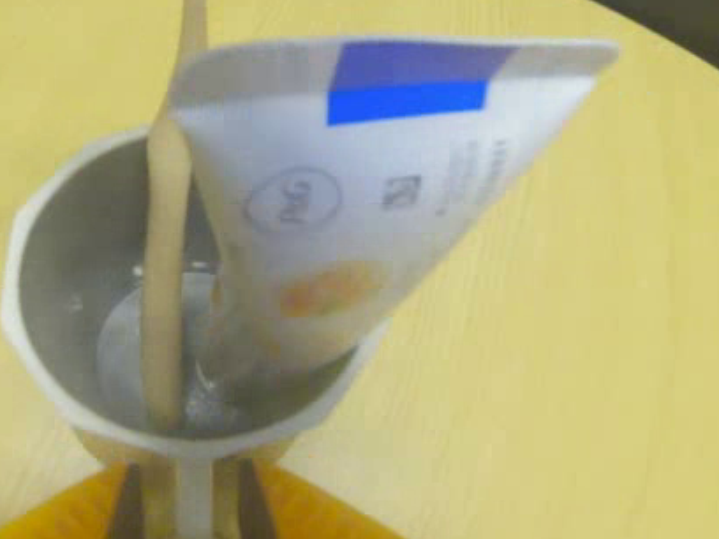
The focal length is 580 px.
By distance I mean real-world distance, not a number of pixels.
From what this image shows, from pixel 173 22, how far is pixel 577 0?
0.31 metres

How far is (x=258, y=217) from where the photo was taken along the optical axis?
0.206 feet

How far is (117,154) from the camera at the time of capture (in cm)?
10.4

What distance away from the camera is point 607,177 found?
0.30 m

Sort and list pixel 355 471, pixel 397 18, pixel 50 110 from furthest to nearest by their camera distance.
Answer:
pixel 397 18 → pixel 50 110 → pixel 355 471

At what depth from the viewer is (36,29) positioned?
23.9cm

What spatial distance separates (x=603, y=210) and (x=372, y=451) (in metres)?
0.19

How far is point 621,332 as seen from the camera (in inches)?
10.30

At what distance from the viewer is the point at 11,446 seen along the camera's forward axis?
6.55 inches

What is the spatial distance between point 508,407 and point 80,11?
1.016 feet

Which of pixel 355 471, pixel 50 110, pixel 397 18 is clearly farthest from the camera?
pixel 397 18

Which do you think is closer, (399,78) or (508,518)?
(399,78)

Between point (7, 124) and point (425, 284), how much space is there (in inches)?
8.06

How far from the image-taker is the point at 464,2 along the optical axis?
0.34 m

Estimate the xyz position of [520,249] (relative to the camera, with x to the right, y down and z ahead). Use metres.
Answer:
(0.078, -0.010, 0.263)

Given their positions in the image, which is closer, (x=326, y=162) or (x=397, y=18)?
(x=326, y=162)

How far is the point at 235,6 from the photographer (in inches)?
11.06

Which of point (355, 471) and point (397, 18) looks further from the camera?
point (397, 18)

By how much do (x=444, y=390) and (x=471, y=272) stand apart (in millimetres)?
60

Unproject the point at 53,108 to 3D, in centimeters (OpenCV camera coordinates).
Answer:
(-13.8, -8.5, 22.3)

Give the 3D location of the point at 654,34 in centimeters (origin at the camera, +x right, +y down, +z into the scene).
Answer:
(26.8, -20.9, 39.5)

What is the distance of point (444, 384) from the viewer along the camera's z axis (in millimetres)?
226

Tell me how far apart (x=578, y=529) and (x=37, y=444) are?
0.23 meters
